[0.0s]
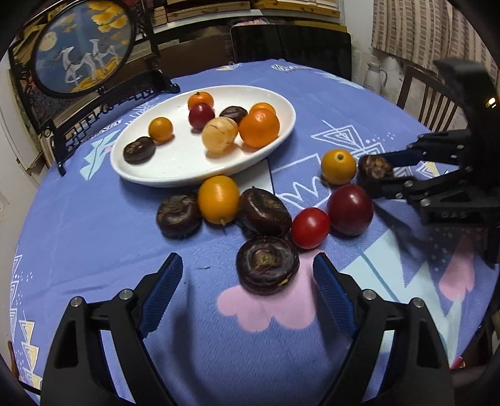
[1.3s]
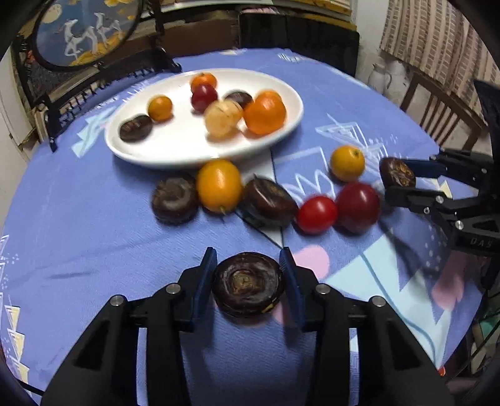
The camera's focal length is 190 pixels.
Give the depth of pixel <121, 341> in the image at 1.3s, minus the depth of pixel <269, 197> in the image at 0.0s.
-0.100 meters.
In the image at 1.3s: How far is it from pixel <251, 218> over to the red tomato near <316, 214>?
0.048 meters.
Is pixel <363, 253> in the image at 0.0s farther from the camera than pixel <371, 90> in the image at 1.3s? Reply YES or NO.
NO.
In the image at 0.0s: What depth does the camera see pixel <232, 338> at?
0.103 meters.
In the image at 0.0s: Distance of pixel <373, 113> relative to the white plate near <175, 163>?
0.345 meters.
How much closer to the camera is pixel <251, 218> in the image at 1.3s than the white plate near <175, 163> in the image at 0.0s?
0.069 meters.
